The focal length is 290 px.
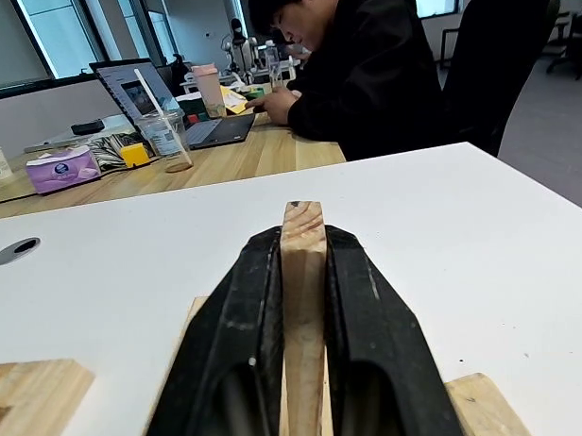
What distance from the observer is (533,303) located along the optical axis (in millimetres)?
186

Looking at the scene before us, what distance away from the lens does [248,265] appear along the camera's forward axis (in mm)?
71

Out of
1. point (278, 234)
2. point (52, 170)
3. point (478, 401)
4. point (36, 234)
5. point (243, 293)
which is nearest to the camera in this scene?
point (243, 293)

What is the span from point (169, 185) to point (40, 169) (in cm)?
31.0

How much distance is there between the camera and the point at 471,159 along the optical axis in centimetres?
37.2

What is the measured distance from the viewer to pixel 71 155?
0.64 meters

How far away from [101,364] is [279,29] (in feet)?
2.78

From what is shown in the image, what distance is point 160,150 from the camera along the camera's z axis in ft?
2.17

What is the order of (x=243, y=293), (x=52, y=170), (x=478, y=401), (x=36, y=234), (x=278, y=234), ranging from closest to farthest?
(x=243, y=293) < (x=278, y=234) < (x=478, y=401) < (x=36, y=234) < (x=52, y=170)

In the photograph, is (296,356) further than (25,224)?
No

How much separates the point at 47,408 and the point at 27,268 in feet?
0.74

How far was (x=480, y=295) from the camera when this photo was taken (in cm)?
19.8

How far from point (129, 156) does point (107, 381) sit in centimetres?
60.6

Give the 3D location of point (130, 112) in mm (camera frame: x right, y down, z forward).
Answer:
(-416, -273, 768)

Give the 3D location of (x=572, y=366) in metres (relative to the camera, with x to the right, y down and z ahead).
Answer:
(0.154, 0.082, 0.148)

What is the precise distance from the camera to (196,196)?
0.42 meters

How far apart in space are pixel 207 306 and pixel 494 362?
0.579 feet

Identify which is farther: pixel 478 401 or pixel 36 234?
pixel 36 234

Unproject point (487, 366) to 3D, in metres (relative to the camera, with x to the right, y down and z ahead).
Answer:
(0.111, 0.084, 0.156)

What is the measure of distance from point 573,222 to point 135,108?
0.93 m

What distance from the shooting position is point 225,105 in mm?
1062

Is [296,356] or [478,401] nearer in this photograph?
[296,356]

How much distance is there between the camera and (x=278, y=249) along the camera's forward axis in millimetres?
79
